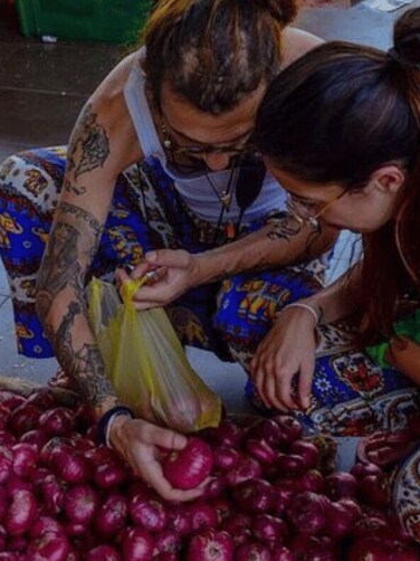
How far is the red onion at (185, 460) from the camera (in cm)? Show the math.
Edge pixels: (188, 437), (188, 491)
Real span ≈ 9.4 cm
Span in pixels = 491 - 437 = 54 px
Focal length ≈ 1020 px
Depth = focal length · real span / span in pixels = 1020 · 9.4 / 54 = 177.6 cm
